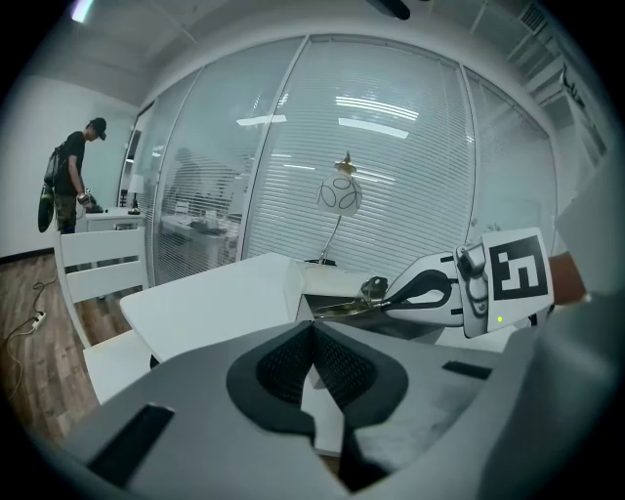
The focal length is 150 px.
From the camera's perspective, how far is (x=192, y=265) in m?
0.91

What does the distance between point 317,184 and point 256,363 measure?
0.68m

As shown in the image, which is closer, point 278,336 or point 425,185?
point 278,336

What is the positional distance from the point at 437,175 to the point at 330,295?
737 mm

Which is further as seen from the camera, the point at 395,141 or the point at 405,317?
the point at 395,141

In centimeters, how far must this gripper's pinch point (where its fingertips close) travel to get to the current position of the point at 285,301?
21.4

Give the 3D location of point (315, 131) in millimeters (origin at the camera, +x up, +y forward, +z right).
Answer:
(568, 603, 15)

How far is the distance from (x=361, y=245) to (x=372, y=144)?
47.0 centimetres

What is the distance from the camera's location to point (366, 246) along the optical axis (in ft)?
2.06

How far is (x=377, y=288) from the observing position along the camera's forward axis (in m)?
0.20

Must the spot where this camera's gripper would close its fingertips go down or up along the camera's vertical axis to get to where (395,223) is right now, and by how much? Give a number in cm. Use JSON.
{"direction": "up", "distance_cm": 16.5}

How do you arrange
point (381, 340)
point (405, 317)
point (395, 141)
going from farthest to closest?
point (395, 141)
point (405, 317)
point (381, 340)

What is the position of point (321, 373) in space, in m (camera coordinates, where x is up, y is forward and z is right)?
(-0.084, 0.082, 0.006)

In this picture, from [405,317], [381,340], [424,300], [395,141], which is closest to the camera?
[381,340]

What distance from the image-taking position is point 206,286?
0.903 feet

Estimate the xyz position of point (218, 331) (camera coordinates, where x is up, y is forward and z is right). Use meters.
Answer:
(-0.119, 0.175, -0.136)

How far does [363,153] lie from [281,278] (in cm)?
62.4

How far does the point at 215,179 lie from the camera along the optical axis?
75.6 centimetres

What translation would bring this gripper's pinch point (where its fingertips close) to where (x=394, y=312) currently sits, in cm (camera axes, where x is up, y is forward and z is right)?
(-2.9, 5.6, 9.5)

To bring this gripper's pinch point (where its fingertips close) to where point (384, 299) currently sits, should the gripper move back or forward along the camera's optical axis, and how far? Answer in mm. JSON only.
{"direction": "forward", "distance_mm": 72}

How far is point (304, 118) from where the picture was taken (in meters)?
0.60

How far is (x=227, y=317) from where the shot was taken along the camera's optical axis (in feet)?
0.68

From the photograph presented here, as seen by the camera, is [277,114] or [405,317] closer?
[405,317]

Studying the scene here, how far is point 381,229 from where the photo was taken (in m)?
0.60

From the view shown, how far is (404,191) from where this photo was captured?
1.842ft

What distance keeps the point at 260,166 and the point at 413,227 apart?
79.1cm

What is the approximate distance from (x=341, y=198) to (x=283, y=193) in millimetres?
410
